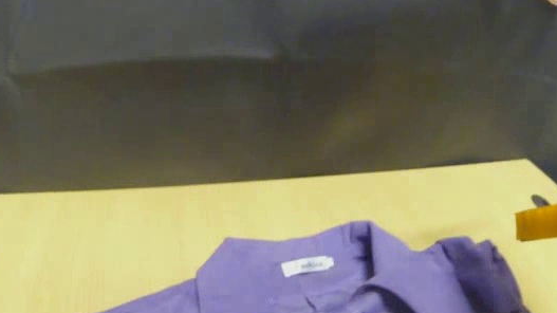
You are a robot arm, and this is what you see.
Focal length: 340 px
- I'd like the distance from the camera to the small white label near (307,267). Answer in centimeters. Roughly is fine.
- 34 cm
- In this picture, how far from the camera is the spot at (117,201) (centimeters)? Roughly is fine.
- 40 cm
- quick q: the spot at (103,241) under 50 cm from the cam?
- Yep
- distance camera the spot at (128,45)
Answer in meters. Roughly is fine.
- 0.34 m
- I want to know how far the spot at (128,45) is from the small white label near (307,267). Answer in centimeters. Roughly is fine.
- 34 cm
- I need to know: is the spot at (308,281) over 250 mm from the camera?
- Yep
